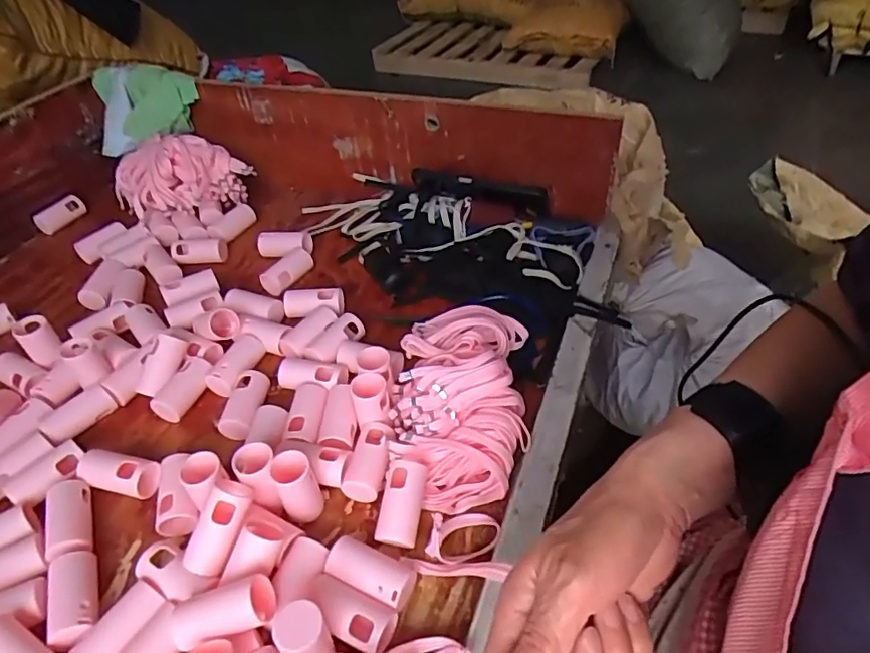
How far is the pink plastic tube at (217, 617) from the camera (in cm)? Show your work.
Edge pixels: (171, 629), (275, 593)
Actual size ~ 7.2 cm
Apparent size = sqrt((275 - 171)**2 + (629 - 593)**2) = 110 px
Focal length ~ 570 px
Depth = focal length * actual size / apparent size = 570 * 7.2 / 110 = 37.3 cm
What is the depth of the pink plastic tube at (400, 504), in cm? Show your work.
Edge pixels: (410, 460), (393, 546)
Actual size ~ 6.7 cm
Apparent size = sqrt((410 - 393)**2 + (546 - 460)**2) = 88 px
Depth = focal length * actual size / apparent size = 570 * 6.7 / 88 = 43.4 cm
